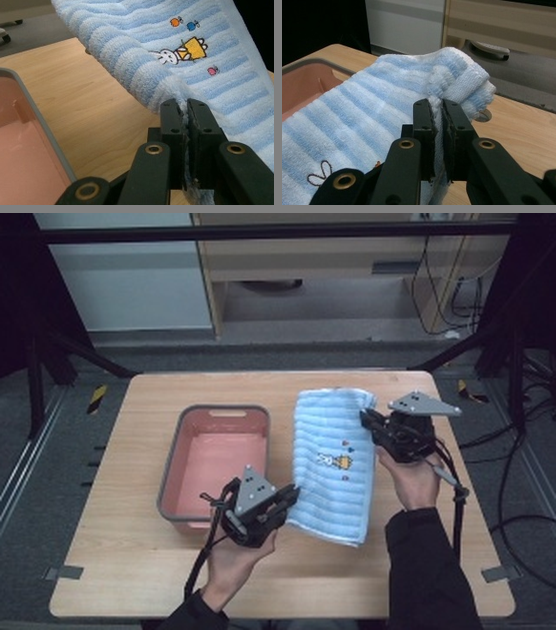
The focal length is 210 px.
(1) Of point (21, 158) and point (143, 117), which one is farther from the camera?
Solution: Point (143, 117).
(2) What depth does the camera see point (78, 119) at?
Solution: About 12.9 in.
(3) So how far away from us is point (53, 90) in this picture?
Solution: About 15.1 in.
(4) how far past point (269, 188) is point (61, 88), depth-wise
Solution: About 13.2 in.
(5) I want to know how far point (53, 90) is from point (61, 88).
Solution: About 0.6 in.
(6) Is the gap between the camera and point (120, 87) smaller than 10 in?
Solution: No.
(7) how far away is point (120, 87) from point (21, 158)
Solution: About 7.3 in.
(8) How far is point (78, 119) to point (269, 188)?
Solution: About 12.0 in.
